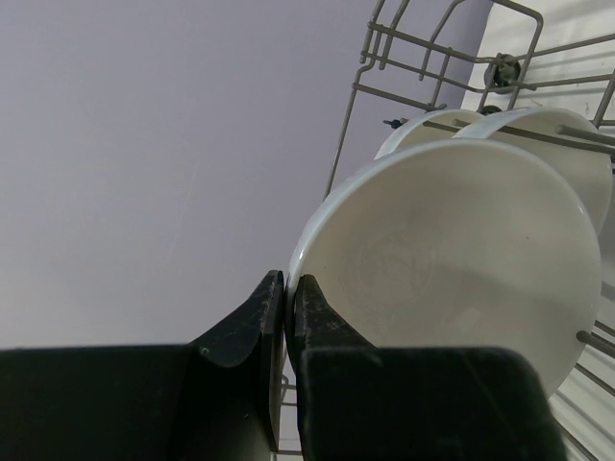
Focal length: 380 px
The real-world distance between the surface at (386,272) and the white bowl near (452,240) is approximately 1.2 inches.
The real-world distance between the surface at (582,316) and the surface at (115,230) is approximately 18.8 inches.
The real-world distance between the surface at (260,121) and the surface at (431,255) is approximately 13.4 inches.
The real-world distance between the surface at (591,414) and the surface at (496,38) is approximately 14.5 inches.
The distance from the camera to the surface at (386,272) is 6.3 inches.
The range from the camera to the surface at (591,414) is 8.9 inches.
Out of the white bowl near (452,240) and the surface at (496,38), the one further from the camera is the surface at (496,38).
